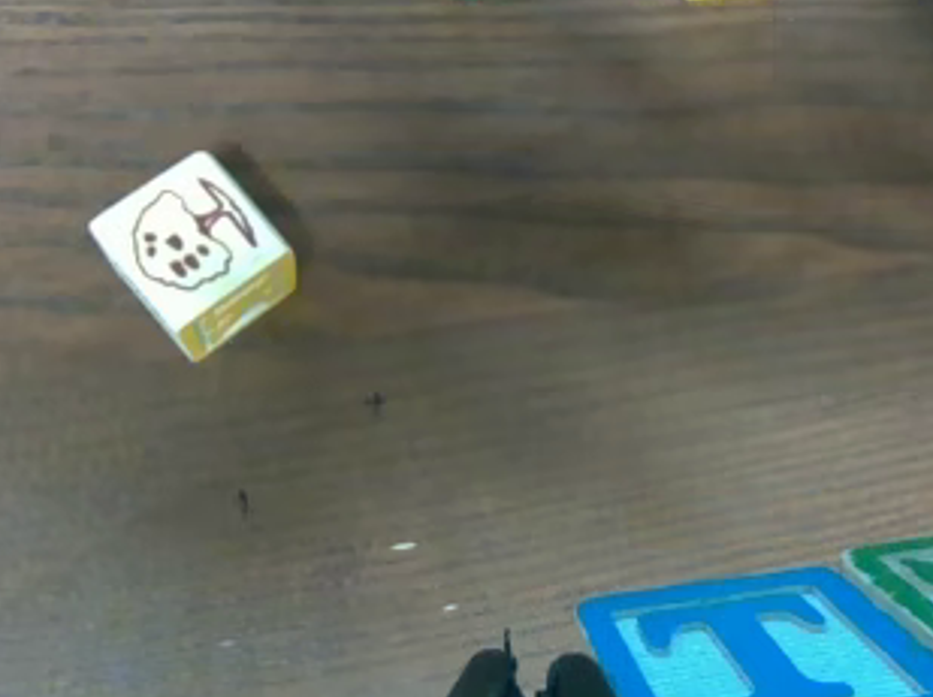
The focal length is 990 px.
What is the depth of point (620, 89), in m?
0.271
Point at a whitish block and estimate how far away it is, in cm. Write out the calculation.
Pixel: (191, 245)
Edges: (139, 295), (258, 208)
Apparent size = √((258 − 139)² + (295 − 208)²) = 147 px
True size ≈ 3.1 cm
Distance = focal length × true size / apparent size = 990 × 3.1 / 147 = 20.9 cm
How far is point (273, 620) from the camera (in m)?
0.219
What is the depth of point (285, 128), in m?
0.248
